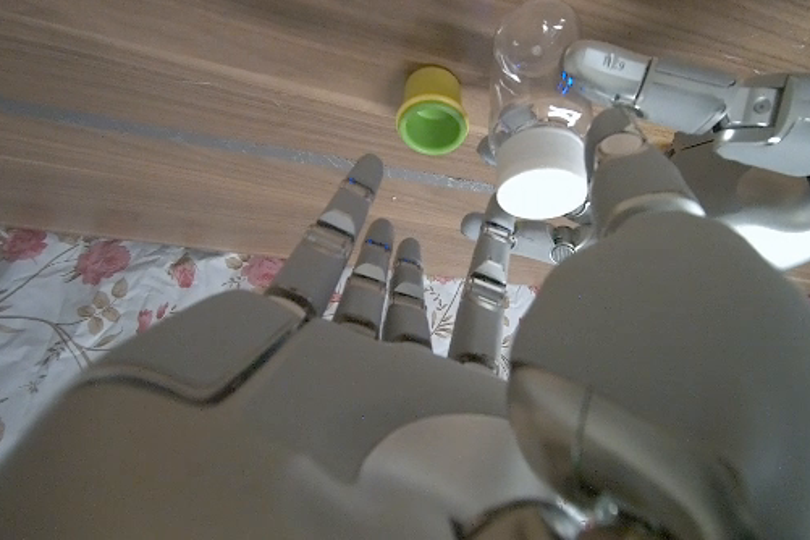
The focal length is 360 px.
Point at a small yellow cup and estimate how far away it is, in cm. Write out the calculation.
Location: (430, 117)
Edge pixels: (398, 110), (464, 110)
Apparent size = 464 - 398 = 66 px
Real size: about 4.6 cm
Distance = focal length * real size / apparent size = 360 * 4.6 / 66 = 25.1 cm
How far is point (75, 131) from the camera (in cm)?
31.5
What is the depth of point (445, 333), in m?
0.61
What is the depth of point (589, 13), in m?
0.23
